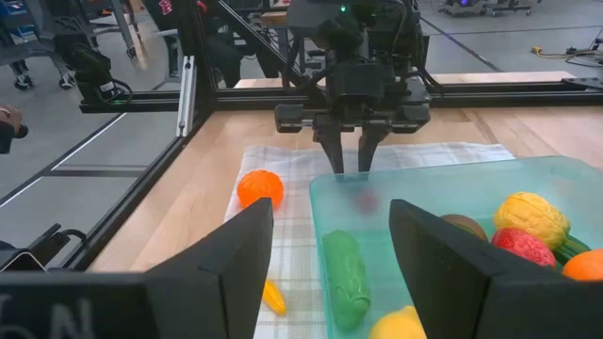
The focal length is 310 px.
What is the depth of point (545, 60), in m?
3.175
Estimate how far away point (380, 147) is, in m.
0.458
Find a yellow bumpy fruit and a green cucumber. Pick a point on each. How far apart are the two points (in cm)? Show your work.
Yellow bumpy fruit: pixel (530, 217), depth ≈ 26.2 cm
Green cucumber: pixel (344, 276), depth ≈ 24.1 cm
Gap in the image plane ≈ 17.1 cm
Depth gap = 26.2 − 24.1 = 2.1 cm
Straight-line distance = √(gap in the image plane² + depth gap²) = √(17.1² + 2.1²) = 17.2 cm
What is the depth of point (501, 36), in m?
4.082
